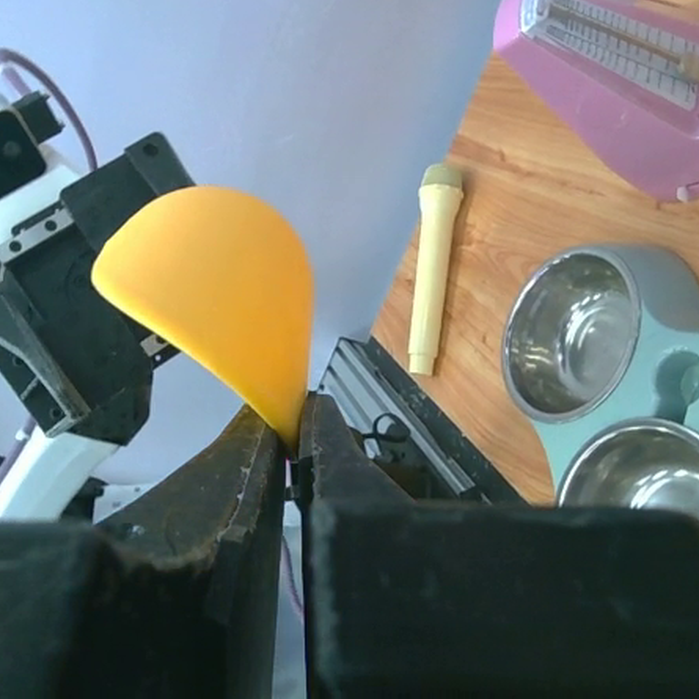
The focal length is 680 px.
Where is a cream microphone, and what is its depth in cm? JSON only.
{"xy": [439, 192], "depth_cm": 73.3}
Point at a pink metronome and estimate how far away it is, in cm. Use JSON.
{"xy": [674, 85], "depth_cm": 40.8}
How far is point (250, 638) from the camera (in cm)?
7.2
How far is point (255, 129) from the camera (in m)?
0.794
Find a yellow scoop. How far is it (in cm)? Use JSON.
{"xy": [203, 267], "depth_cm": 13.7}
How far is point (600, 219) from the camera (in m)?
0.563
